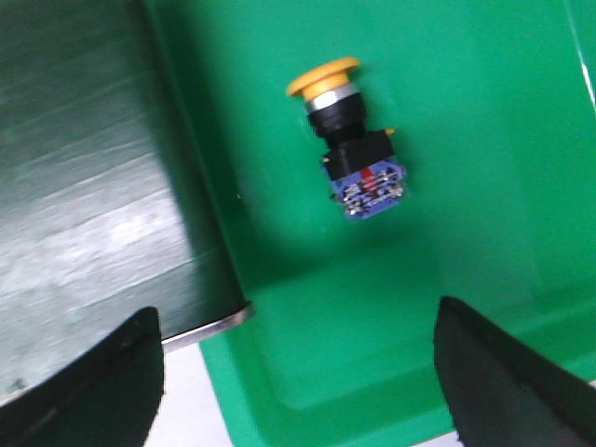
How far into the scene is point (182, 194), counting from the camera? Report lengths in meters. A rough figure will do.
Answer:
around 0.18 meters
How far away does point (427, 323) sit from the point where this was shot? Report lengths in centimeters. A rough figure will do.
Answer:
around 26 centimeters
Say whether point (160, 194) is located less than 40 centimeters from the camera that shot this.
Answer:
yes
